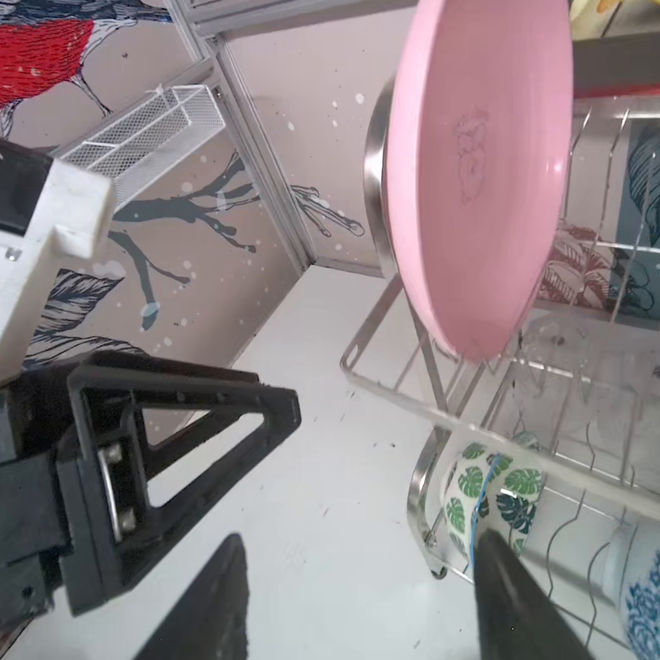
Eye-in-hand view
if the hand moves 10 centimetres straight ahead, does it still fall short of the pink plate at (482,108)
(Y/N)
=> Y
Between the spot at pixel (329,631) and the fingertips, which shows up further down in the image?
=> the spot at pixel (329,631)
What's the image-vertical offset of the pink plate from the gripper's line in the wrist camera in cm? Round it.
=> 7 centimetres up
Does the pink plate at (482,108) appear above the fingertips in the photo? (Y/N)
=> Y
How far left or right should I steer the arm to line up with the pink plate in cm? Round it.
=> 7 centimetres right
